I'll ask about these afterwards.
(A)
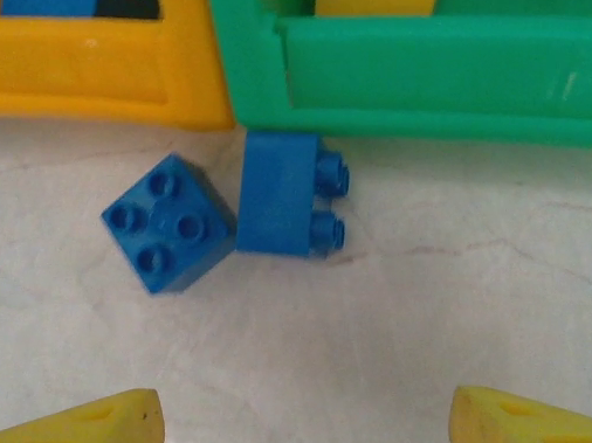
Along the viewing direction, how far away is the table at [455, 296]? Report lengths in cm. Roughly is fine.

13 cm.

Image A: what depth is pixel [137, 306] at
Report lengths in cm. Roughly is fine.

16 cm.

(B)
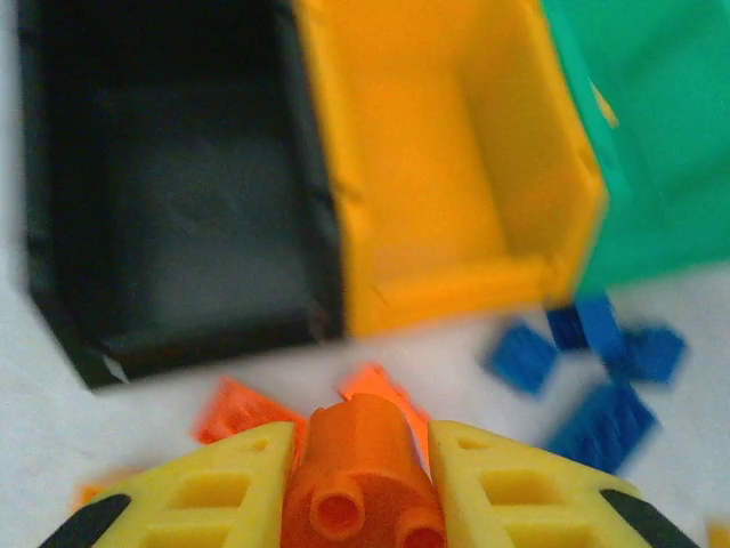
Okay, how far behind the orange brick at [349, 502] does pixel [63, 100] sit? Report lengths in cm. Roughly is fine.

13 cm.

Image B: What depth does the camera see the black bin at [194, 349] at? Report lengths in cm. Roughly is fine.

20 cm.

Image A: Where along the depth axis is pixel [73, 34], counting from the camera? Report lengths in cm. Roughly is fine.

12 cm.

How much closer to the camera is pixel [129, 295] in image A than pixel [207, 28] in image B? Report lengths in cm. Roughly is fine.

7 cm.

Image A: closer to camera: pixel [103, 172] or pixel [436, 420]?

Pixel [436, 420].

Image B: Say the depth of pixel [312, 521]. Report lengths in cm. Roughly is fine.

7 cm.

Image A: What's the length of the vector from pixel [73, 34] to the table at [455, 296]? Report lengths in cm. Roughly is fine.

13 cm.

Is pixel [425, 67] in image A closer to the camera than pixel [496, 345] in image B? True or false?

True.

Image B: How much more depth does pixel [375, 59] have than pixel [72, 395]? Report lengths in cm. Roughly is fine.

5 cm.

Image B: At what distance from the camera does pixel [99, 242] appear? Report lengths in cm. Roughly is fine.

22 cm.

